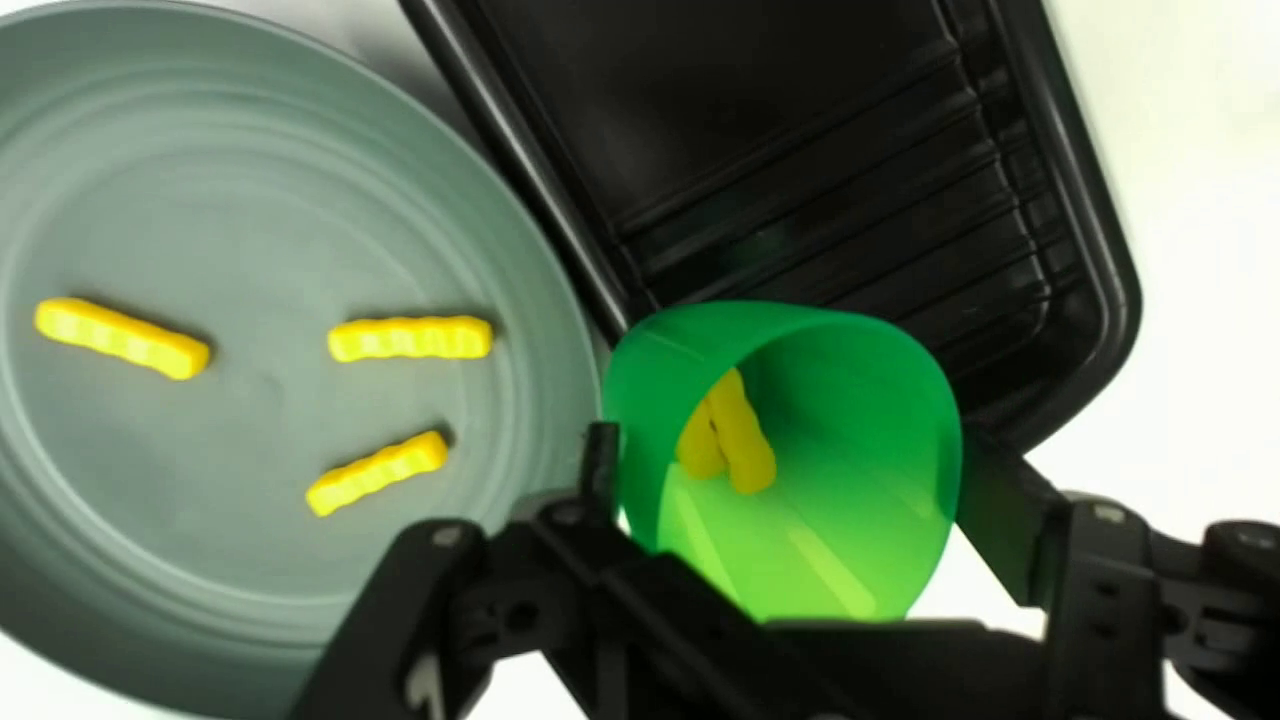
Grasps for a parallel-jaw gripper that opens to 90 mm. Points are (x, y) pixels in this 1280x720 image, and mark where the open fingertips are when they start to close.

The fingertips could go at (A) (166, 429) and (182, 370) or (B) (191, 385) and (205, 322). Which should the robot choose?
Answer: B

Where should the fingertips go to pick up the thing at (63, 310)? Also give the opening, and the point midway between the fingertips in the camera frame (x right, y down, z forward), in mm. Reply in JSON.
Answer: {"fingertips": [[128, 375], [140, 285]], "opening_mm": 35, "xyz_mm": [-179, -11, 258]}

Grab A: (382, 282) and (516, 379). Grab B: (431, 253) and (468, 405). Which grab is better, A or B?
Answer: B

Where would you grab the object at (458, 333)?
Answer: [[410, 285], [423, 376]]

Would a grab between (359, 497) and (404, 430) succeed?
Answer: No

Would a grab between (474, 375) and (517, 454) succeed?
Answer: No

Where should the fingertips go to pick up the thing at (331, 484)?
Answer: [[358, 426], [404, 500]]

